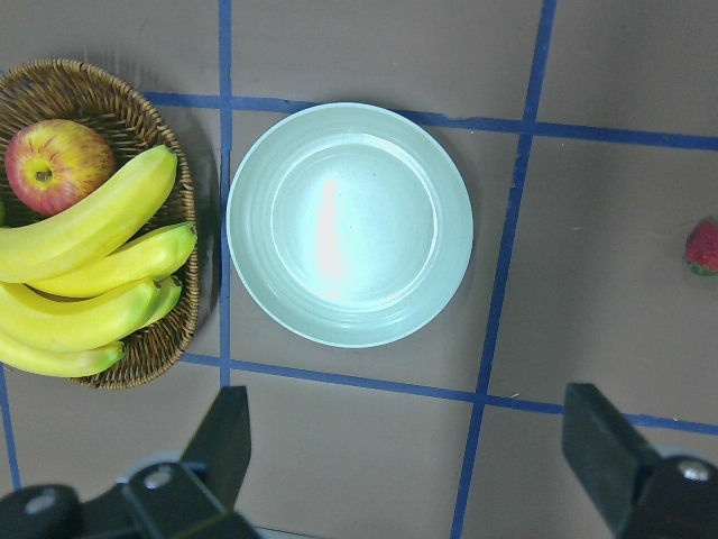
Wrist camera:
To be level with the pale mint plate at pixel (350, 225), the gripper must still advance 27.9 cm.
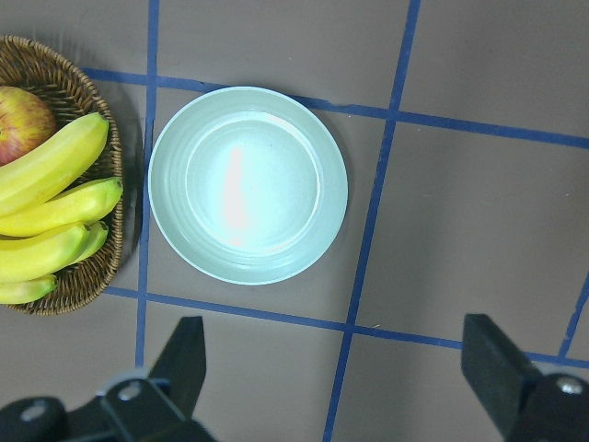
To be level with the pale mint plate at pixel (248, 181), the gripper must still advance 28.5 cm.
